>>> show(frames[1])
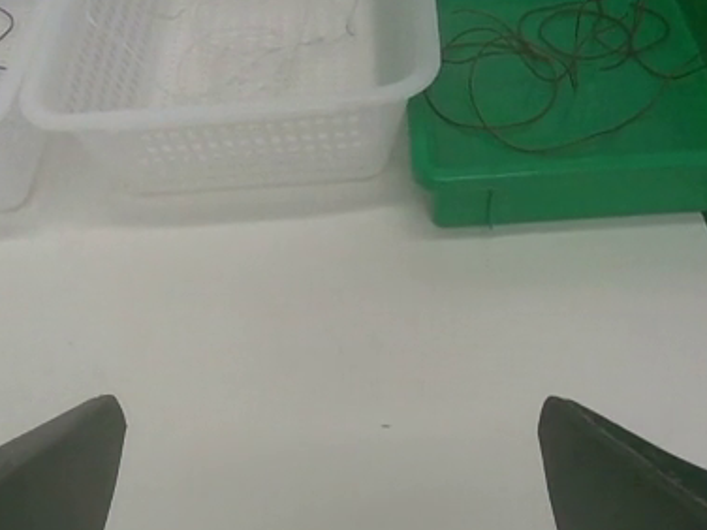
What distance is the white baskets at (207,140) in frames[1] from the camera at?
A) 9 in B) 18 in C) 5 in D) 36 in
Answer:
B
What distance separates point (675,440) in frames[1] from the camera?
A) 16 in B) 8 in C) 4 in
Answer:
A
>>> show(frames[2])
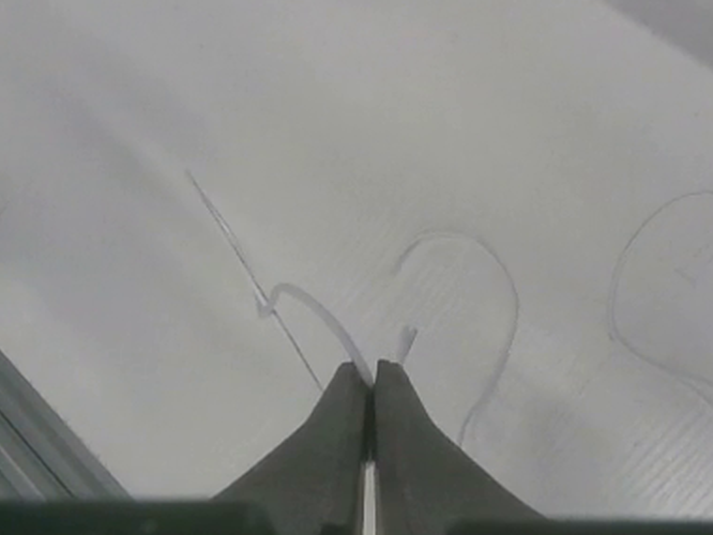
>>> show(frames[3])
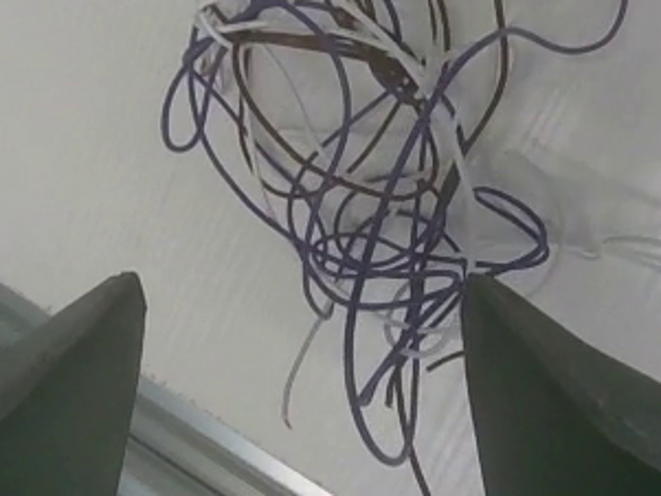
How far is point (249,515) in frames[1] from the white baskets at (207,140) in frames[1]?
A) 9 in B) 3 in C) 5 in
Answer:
A
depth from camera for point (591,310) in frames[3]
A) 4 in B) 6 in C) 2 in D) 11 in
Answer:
D
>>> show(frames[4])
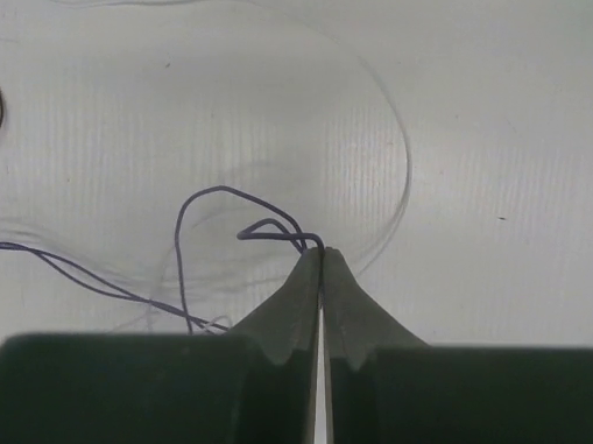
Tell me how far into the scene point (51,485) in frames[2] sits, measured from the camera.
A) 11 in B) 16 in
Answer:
B
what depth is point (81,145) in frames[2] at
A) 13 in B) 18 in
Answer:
B
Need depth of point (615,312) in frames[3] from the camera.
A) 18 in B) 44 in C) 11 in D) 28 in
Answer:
C
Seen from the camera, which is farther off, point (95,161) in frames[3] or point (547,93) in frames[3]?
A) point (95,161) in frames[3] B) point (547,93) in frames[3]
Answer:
A
